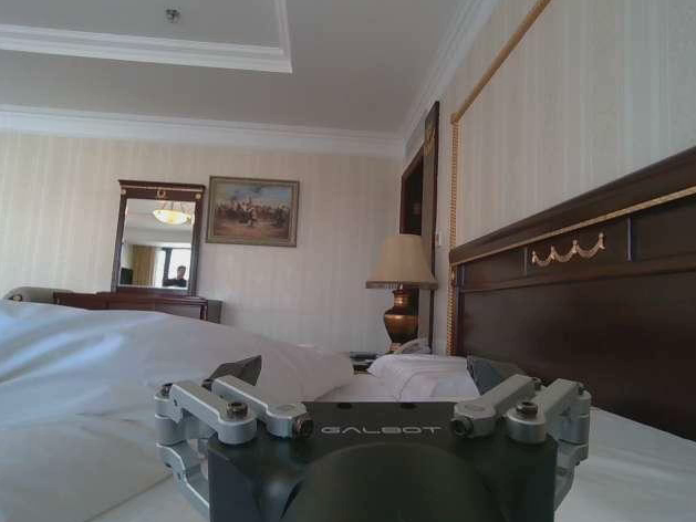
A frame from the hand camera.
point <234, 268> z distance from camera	3.82 meters.
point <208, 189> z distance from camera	3.86 meters.
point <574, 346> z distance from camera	1.15 meters.
